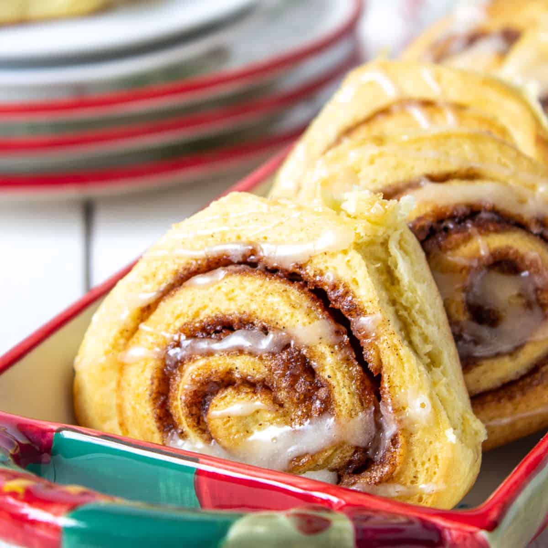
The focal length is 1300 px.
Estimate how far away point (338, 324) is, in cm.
26.8
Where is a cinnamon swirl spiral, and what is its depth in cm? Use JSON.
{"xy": [288, 349], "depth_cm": 27.0}
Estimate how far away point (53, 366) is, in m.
0.293
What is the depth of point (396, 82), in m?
0.340
